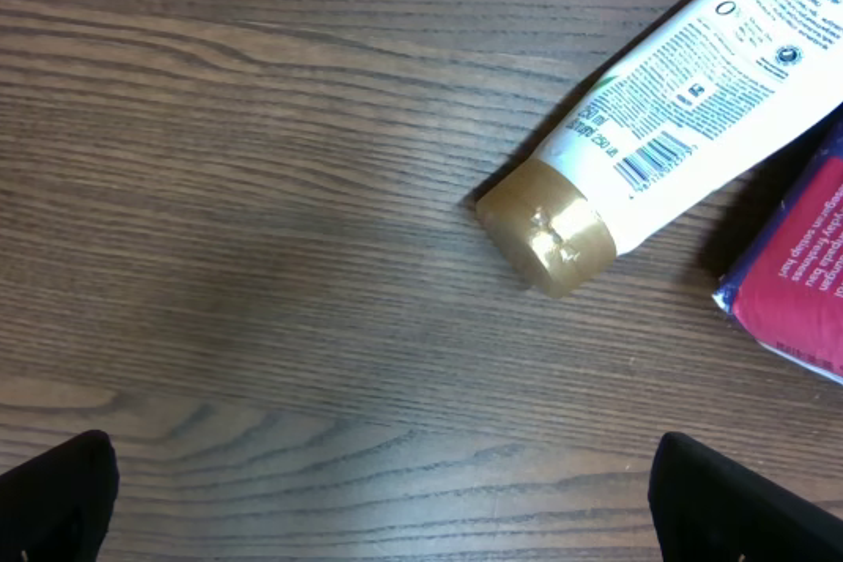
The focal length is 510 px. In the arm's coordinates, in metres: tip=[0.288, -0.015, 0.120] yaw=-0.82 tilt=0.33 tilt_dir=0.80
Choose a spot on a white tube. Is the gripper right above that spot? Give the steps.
White tube: at (753, 63)
Where the gripper would land: (378, 318)
Offset right in the image ~ 0.127 m
Offset up in the image ~ 0.096 m
Image right, in the arm's axes = (cos(yaw), sin(yaw)) = (cos(-0.82), sin(-0.82)) = (0.682, -0.731)
Image up, in the arm's axes = (-sin(yaw), cos(yaw)) = (0.731, 0.682)
Move = offset right * image right + offset up * image up = 0.127 * (0.682, -0.731) + 0.096 * (0.731, 0.682) = (0.157, -0.027) m
Target = tip + move = (0.288, -0.015) + (0.157, -0.027) = (0.445, -0.042) m
Length of the move = sqrt(0.157**2 + (-0.027)**2) = 0.159 m
Lined up (within 0.02 m)? 0.159 >= 0.02, so no
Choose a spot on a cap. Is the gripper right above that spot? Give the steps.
Cap: at (550, 233)
Where the gripper would land: (378, 318)
Offset right in the image ~ 0.057 m
Offset up in the image ~ 0.039 m
Image right, in the arm's axes = (cos(yaw), sin(yaw)) = (cos(-0.82), sin(-0.82)) = (0.682, -0.731)
Image up, in the arm's axes = (-sin(yaw), cos(yaw)) = (0.731, 0.682)
Move = offset right * image right + offset up * image up = 0.057 * (0.682, -0.731) + 0.039 * (0.731, 0.682) = (0.067, -0.015) m
Target = tip + move = (0.288, -0.015) + (0.067, -0.015) = (0.355, -0.030) m
Length of the move = sqrt(0.067**2 + (-0.015)**2) = 0.069 m
Lined up (within 0.02 m)? 0.069 >= 0.02, so no
